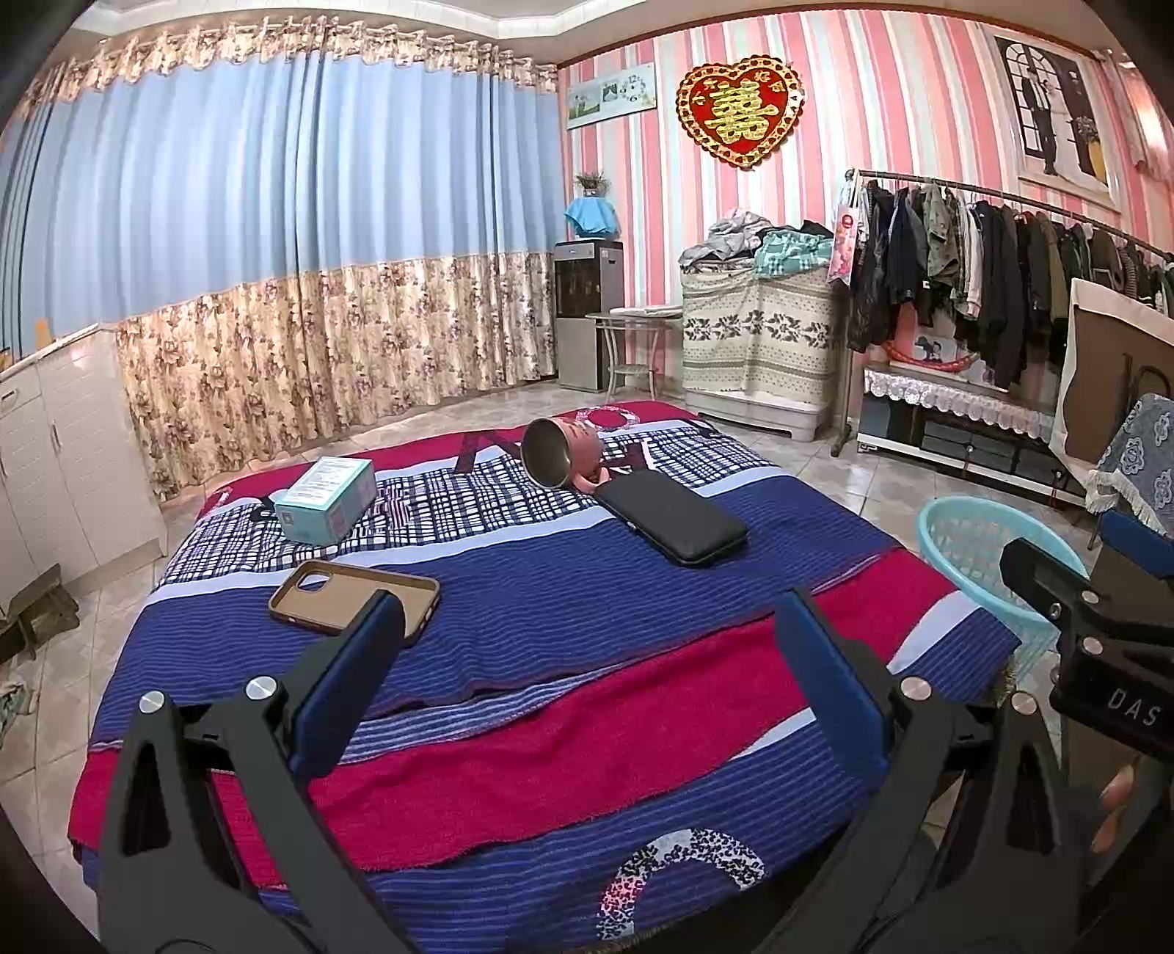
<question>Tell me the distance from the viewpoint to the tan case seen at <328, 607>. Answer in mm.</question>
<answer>~318 millimeters</answer>
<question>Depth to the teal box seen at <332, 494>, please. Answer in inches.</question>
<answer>~15.8 inches</answer>
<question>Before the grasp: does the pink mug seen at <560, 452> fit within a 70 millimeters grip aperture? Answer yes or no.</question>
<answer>no</answer>
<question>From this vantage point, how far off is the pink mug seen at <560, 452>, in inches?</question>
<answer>~19.3 inches</answer>
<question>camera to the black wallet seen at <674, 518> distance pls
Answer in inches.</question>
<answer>~16.3 inches</answer>
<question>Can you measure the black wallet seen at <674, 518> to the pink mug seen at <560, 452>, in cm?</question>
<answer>~14.8 centimeters</answer>
